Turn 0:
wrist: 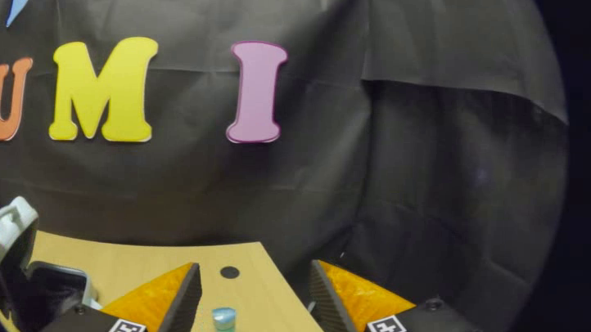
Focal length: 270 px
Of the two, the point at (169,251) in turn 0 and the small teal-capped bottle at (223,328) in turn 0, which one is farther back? The point at (169,251) in turn 0.
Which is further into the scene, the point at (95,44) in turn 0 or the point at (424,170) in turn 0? The point at (424,170) in turn 0.
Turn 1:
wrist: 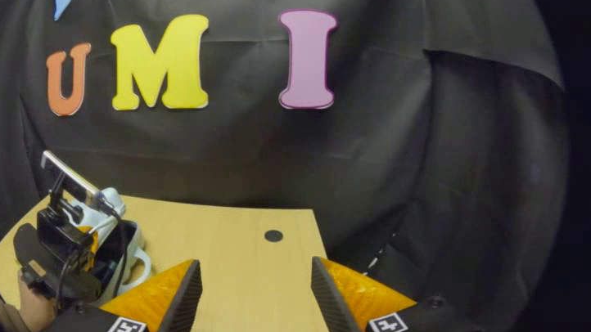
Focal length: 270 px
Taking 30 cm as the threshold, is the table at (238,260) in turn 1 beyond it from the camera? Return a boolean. True
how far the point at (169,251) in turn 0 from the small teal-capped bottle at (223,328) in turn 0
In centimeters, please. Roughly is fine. 44 cm.
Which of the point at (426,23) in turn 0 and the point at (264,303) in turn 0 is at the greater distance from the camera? The point at (426,23) in turn 0.
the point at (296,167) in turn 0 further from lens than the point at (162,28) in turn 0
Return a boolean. True
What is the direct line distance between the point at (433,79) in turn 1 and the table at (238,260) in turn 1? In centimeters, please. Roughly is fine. 94 cm.
